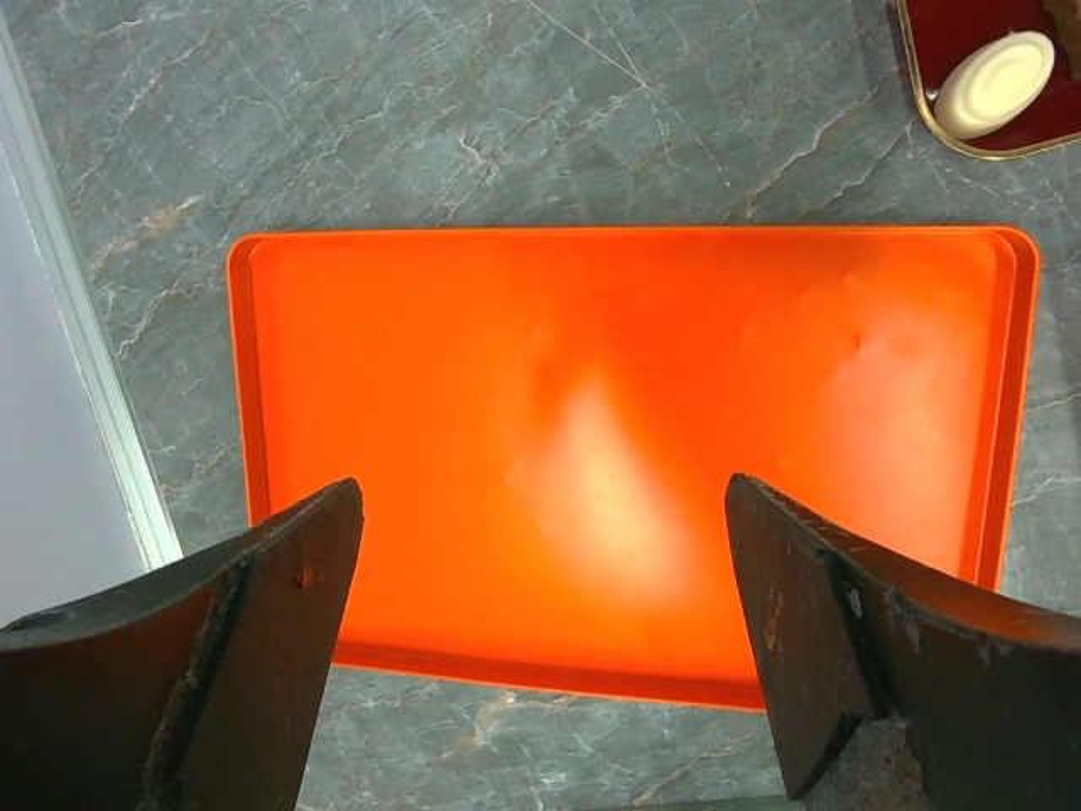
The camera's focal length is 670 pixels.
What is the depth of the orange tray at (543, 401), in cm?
28.8
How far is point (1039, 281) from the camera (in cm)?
24.7
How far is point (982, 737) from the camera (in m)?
0.062
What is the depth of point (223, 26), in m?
0.284
